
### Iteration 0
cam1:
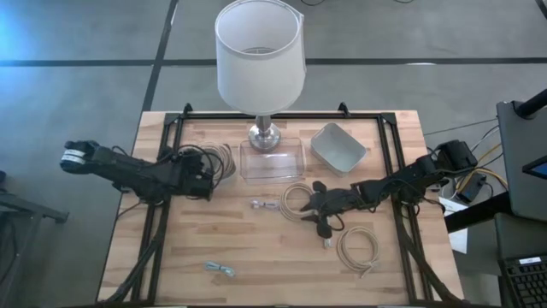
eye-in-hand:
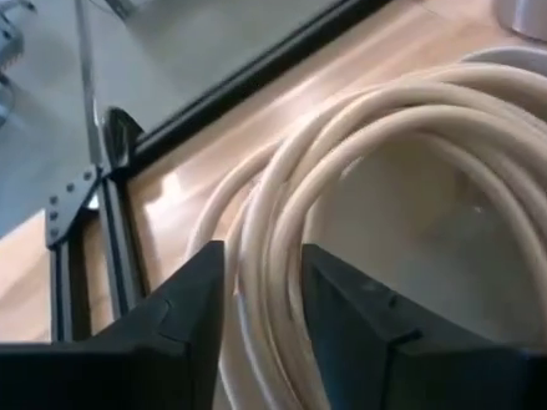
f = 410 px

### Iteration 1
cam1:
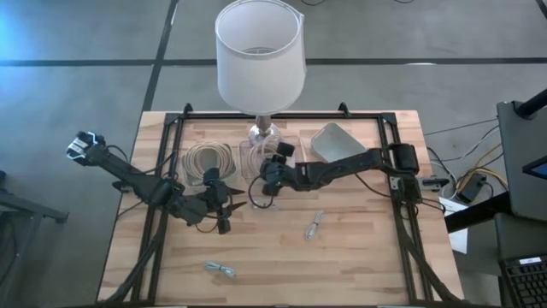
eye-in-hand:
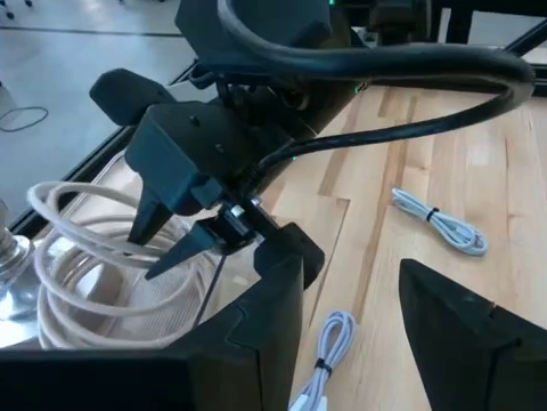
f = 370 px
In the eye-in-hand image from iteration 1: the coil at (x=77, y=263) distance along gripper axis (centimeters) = 21.6
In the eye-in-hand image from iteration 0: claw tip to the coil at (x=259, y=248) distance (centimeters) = 0.6
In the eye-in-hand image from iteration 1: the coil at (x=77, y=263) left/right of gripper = left
